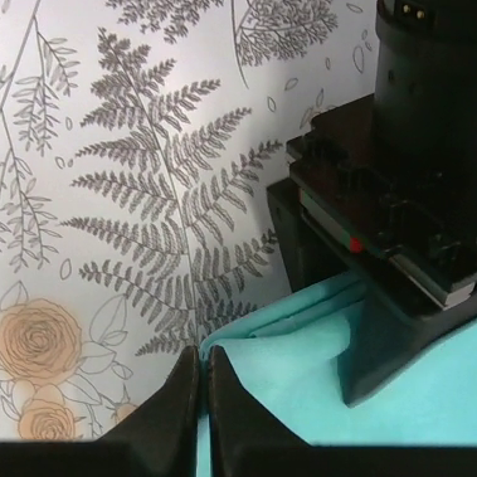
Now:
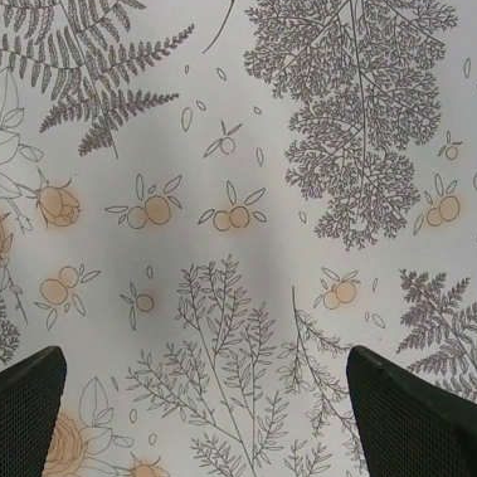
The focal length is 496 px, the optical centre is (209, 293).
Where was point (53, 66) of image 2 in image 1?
[165, 303]
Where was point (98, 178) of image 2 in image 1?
hidden
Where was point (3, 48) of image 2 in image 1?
[124, 277]
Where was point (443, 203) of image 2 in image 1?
out of view
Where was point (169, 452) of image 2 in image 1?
out of view
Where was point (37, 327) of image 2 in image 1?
out of view
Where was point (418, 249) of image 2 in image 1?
out of view
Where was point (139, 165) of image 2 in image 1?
hidden
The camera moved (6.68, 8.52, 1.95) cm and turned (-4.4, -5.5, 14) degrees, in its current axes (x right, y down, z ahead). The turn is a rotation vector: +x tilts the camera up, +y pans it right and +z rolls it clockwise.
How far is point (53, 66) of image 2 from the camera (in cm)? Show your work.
In image 1: (165, 303)
Lens distortion: small
With the camera's turn undone = (165, 303) rotated by (4.4, 5.5, -14) degrees = (211, 270)
Parallax in y = 270 - 66 = 204 px
Pixels from centre = 270 - 293 = -23 px
Depth = (focal length * move down - pixels from centre * move ahead) / parallax = (496 * 8.52 - (-23) * 1.95) / 204 = (4225.92 - (-44.85)) / 204 = 4270.77 / 204 = 20.9 cm
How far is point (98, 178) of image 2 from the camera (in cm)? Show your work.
In image 1: hidden, so can't triangulate
Depth ~ 21.7 cm
